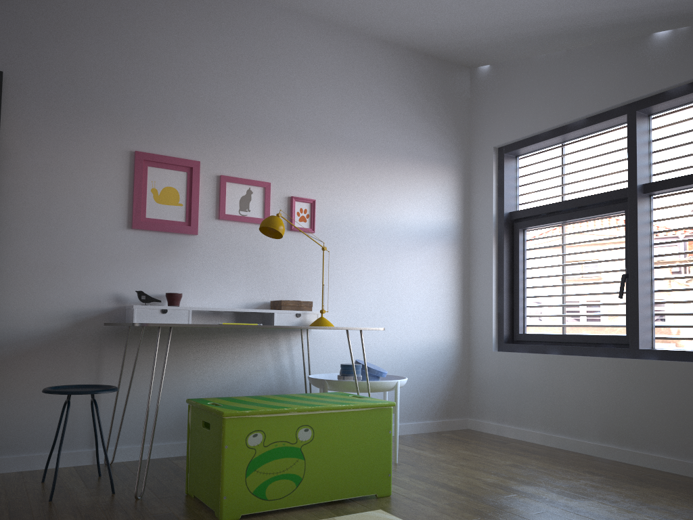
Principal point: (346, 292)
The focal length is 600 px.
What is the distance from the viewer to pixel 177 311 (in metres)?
3.27

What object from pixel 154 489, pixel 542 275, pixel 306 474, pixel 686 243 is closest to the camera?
pixel 306 474

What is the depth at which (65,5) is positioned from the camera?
3227 millimetres

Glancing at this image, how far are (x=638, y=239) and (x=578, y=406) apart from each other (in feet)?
3.57

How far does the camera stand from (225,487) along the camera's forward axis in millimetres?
2278

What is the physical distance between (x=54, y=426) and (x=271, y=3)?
285 centimetres

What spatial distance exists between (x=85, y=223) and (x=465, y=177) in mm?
2801

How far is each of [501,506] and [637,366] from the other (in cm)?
143

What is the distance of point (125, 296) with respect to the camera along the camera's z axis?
10.9 ft

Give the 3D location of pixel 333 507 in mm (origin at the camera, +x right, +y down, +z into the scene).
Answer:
(-55, 892, 2495)

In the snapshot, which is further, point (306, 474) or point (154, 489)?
point (154, 489)

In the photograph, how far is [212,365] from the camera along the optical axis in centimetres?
356

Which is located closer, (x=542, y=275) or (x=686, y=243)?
(x=686, y=243)

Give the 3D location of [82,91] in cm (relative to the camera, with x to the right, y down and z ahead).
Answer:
(-143, -110, 325)

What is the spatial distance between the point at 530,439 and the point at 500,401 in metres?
0.36

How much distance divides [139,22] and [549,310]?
3191 millimetres

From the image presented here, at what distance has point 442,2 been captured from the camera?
342cm

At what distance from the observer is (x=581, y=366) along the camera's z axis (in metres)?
3.75

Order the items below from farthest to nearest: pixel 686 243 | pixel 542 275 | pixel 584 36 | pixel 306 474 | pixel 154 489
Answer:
1. pixel 542 275
2. pixel 584 36
3. pixel 686 243
4. pixel 154 489
5. pixel 306 474

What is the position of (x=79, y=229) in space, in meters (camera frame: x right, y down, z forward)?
(-1.43, -0.34, 3.21)

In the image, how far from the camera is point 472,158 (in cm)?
469

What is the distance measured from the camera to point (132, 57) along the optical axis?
3398 mm

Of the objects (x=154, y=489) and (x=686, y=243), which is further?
(x=686, y=243)
